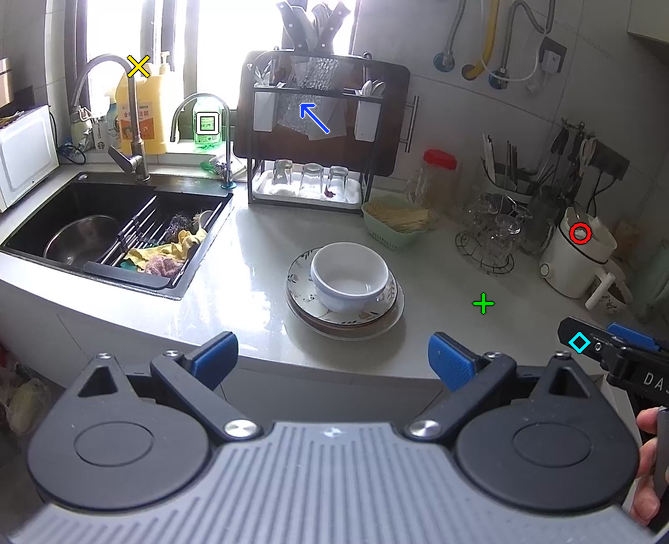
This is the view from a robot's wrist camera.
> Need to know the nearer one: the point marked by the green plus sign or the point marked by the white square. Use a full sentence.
Between the point marked by the green plus sign and the point marked by the white square, the one more in the foreground is the point marked by the green plus sign.
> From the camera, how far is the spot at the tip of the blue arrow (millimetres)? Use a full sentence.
The depth of the spot at the tip of the blue arrow is 611 millimeters.
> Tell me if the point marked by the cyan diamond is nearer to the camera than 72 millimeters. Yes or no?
no
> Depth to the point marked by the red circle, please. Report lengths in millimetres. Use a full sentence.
From the lens, the point marked by the red circle is about 561 millimeters away.
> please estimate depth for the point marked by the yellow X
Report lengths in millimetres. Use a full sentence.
The camera sees the point marked by the yellow X at a depth of 680 millimeters.
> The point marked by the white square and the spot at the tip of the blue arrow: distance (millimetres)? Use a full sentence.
Going straight from the point marked by the white square to the spot at the tip of the blue arrow covers 389 millimeters.
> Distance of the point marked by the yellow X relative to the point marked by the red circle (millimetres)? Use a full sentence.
From the point marked by the red circle to the point marked by the yellow X it is 1292 millimeters.
